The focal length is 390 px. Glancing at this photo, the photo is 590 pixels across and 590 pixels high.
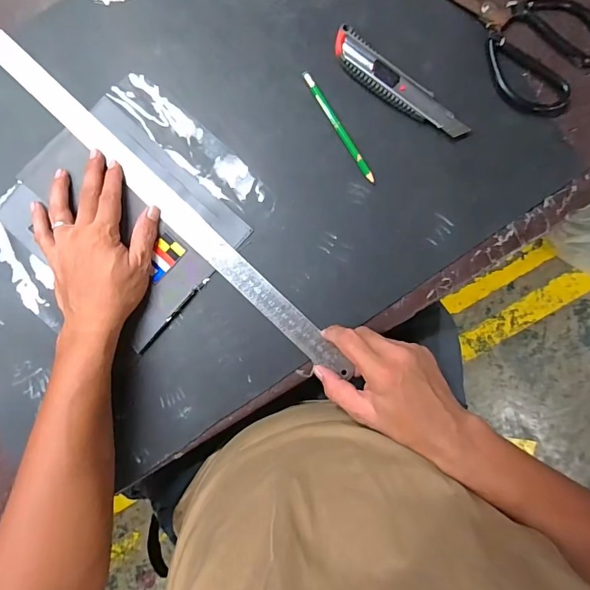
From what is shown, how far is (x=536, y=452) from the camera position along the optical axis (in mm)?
1272

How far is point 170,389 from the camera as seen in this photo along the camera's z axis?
408 millimetres

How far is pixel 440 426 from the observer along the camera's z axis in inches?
13.79

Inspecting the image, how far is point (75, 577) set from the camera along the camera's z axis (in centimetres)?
31.8

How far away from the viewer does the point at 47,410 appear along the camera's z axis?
1.103 ft

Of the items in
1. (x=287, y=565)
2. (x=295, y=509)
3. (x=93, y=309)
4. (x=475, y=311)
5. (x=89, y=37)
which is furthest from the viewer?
(x=475, y=311)

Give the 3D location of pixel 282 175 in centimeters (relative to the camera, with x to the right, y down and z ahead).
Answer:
(-1.4, -13.0, 40.9)

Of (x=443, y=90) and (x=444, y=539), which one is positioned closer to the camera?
(x=444, y=539)

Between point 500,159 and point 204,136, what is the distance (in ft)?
1.05

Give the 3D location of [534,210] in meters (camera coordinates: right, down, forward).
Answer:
(0.256, -0.093, 0.423)

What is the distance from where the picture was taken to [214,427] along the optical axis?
413 millimetres

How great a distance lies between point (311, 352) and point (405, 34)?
0.35 meters

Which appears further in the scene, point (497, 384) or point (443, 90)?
point (497, 384)

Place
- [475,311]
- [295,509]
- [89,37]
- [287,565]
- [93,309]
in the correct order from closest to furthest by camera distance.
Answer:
[287,565]
[295,509]
[93,309]
[89,37]
[475,311]

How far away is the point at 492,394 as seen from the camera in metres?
1.24

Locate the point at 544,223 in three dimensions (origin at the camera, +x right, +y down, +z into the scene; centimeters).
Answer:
(26.5, -7.8, 42.3)

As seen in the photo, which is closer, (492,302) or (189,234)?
(189,234)

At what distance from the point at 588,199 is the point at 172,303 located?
0.46 metres

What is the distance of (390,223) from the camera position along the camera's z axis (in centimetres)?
41.6

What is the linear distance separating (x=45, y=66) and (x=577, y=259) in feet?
4.37

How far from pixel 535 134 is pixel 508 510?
37.2cm

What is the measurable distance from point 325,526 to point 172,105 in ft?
1.38

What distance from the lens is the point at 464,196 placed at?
1.374ft
